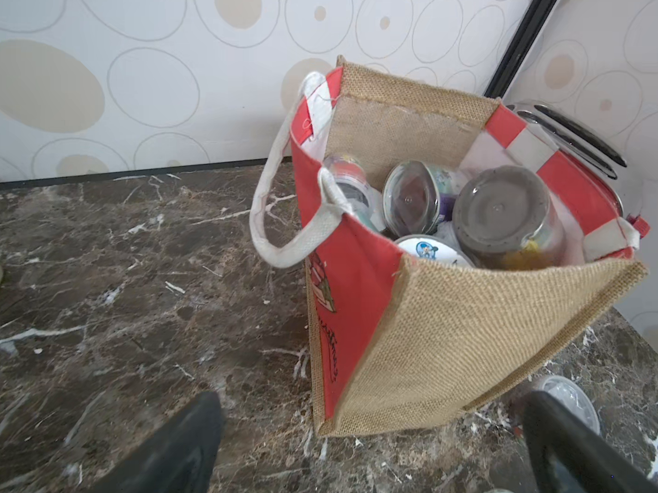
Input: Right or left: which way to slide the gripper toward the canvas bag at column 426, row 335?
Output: right
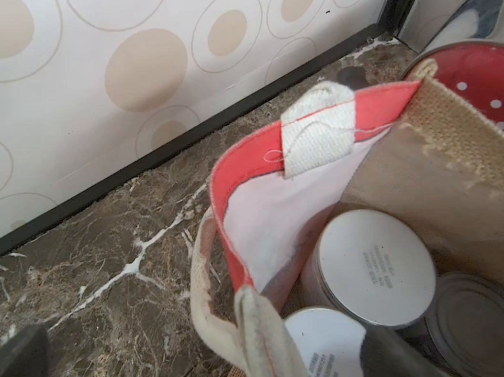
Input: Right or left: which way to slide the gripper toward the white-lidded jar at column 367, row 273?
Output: right
